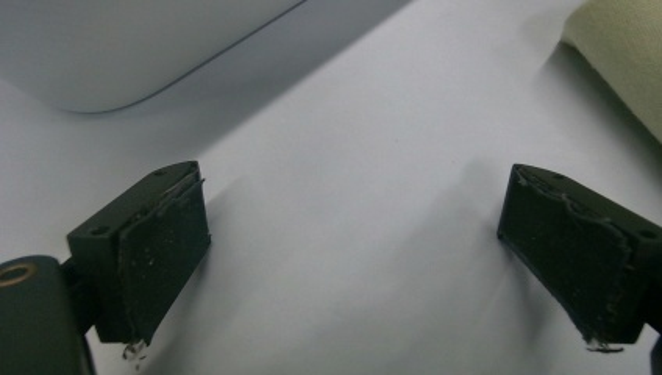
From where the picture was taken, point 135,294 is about 2.4 in away.
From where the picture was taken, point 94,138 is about 4.4 in away.
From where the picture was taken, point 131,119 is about 4.5 in away.
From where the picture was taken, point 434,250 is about 3.9 in away.
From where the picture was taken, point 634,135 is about 4.6 in away.
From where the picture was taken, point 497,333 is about 3.5 in away.
